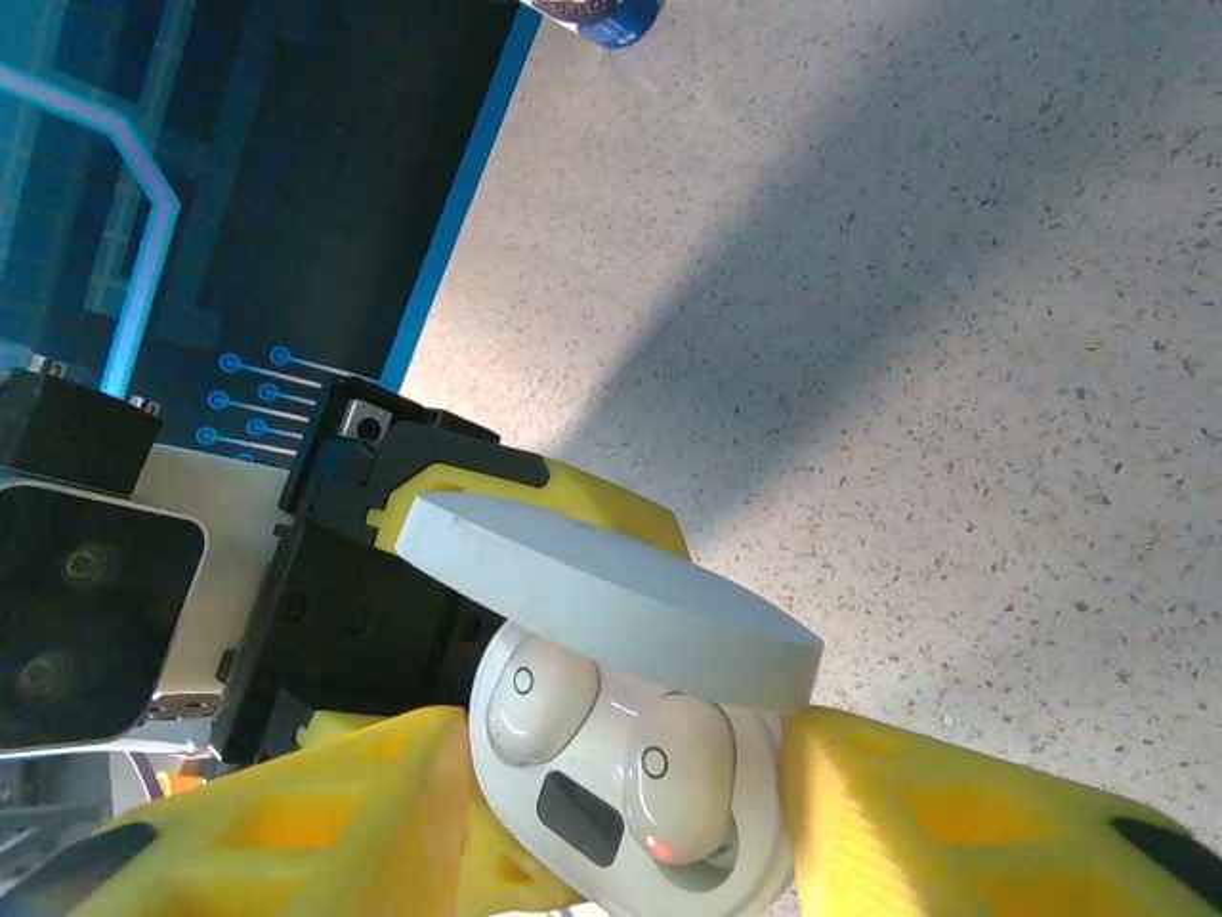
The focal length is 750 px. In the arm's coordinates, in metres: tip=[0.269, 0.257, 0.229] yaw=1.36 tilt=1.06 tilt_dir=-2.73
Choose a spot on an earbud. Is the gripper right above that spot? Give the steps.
Earbud: pixel (680, 740)
Where the gripper would land: (656, 742)
Error right in the picture ≈ 0.003 m
Error up in the picture ≈ 0.001 m
Picture right, in the arm's axes = (cos(yaw), sin(yaw)) = (cos(1.36), sin(1.36)) = (0.209, 0.978)
Picture up, in the arm's axes = (-sin(yaw), cos(yaw)) = (-0.978, 0.209)
Move = error right · picture right + error up · picture up = 0.003 · (0.209, 0.978) + 0.001 · (-0.978, 0.209) = (0.000, 0.003) m
New position = tip + move = (0.269, 0.257) + (0.000, 0.003) = (0.269, 0.260) m
Length of the move = √(0.000² + 0.003²) = 0.003 m
Lined up (within 0.02 m)? 0.003 < 0.02, so yes
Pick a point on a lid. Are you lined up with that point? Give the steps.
Lid: pixel (617, 600)
Where the gripper would land: (656, 742)
Error right in the picture ≈ 0.012 m (measured parallel to the ground, though from here the point appears left of the landing spot)
Error up in the picture ≈ 0.015 m
Picture right, in the arm's axes = (cos(yaw), sin(yaw)) = (cos(1.36), sin(1.36)) = (0.209, 0.978)
Picture up, in the arm's axes = (-sin(yaw), cos(yaw)) = (-0.978, 0.209)
Move = error right · picture right + error up · picture up = 0.012 · (0.209, 0.978) + 0.015 · (-0.978, 0.209) = (-0.012, 0.015) m
New position = tip + move = (0.269, 0.257) + (-0.012, 0.015) = (0.257, 0.272) m
Length of the move = √((-0.012)² + 0.015²) = 0.019 m
Lined up (within 0.02 m)? 0.019 < 0.02, so yes
